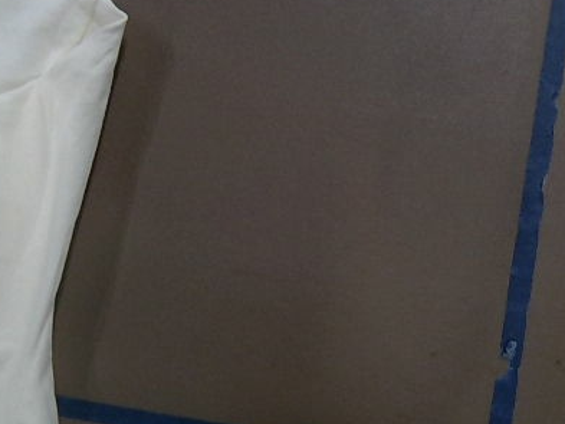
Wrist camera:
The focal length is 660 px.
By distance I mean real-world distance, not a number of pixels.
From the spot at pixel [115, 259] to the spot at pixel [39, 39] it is 11.5 centimetres.
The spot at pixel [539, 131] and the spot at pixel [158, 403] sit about 21.7 centimetres from each other.
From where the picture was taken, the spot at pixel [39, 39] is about 32.8 centimetres away.
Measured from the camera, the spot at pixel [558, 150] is 30.3 centimetres away.
